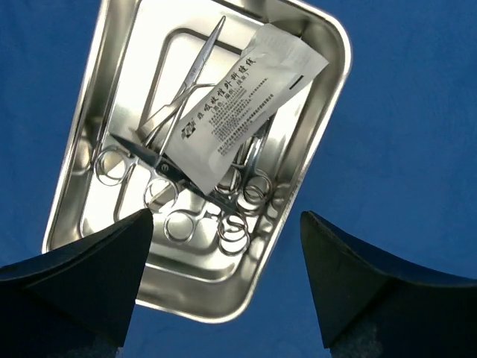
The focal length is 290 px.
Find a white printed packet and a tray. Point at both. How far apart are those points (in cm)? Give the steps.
White printed packet: pixel (241, 104), depth ≈ 21.5 cm
Tray: pixel (82, 156), depth ≈ 22.0 cm
Gap across the image ≈ 12.6 cm
Depth gap = 22.0 − 21.5 = 0.5 cm
Distance = √(gap across the image² + depth gap²) = √(12.6² + 0.5²) = 12.6 cm
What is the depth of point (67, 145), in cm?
19.1
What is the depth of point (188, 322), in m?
0.28
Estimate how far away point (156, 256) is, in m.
0.26
